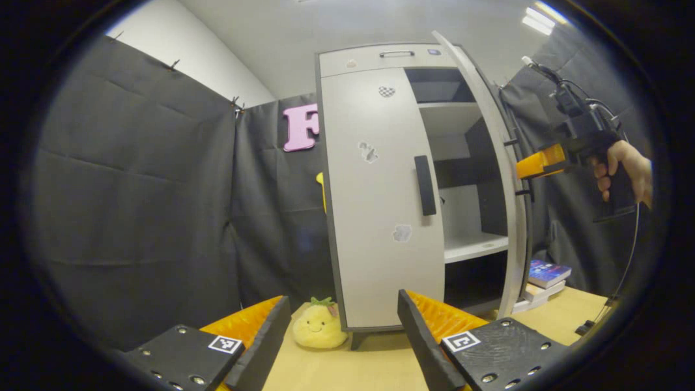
Q: What's the distance from my viewpoint to the surface at 409,88?
A: 21.5 inches
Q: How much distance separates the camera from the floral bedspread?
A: I don't see the floral bedspread anywhere in the frame.
Q: Point to the cabinet.
A: 382,59
Q: Where in the image can you see a dark vertical handle?
A: 425,184
Q: How far is the surface at 393,299 from the surface at 162,195?
A: 42.5 inches
